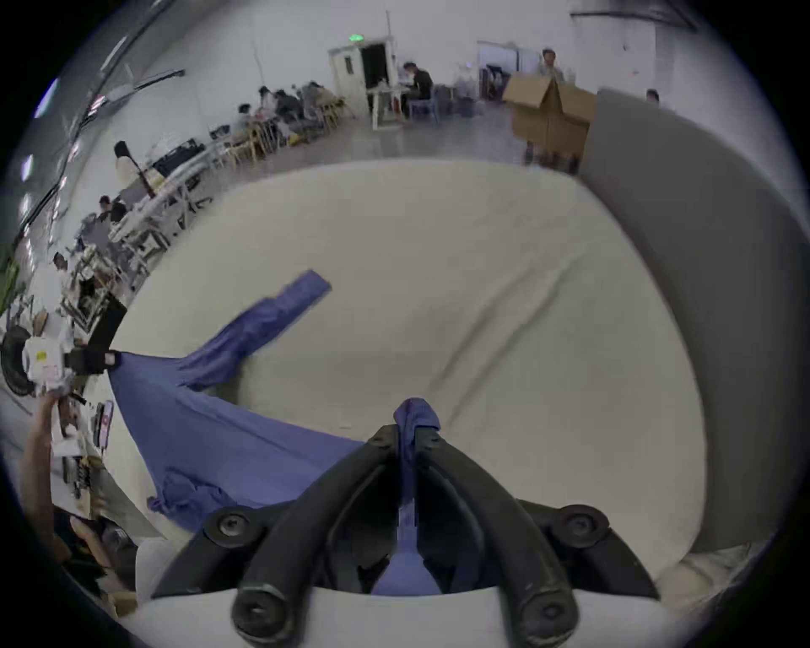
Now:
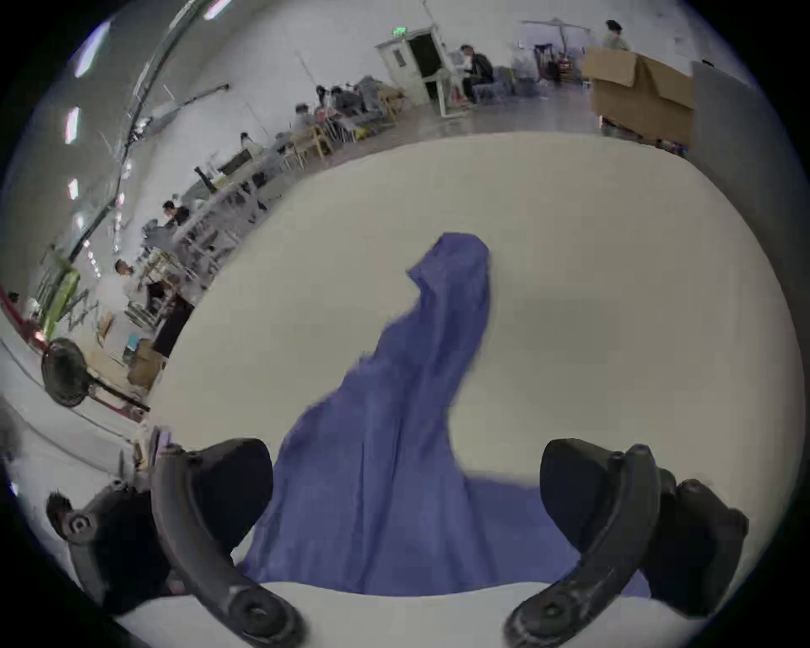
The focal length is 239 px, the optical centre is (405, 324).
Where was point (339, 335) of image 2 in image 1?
[237, 305]
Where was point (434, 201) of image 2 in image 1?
[314, 217]
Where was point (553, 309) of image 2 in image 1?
[357, 284]
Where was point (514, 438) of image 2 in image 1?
[318, 352]
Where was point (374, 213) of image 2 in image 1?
[273, 225]
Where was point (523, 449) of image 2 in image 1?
[322, 358]
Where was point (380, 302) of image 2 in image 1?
[263, 284]
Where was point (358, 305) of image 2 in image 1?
[250, 287]
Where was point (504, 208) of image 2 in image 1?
[355, 222]
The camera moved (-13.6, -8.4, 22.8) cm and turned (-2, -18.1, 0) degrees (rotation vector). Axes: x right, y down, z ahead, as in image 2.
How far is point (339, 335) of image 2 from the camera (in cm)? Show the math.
Match in image 1: (237, 305)
Lens distortion: too large to triangulate
Depth by eye ≈ 37.1 cm
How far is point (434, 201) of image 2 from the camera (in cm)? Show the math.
Match in image 1: (314, 217)
Lens distortion: too large to triangulate
Depth by eye ≈ 50.9 cm
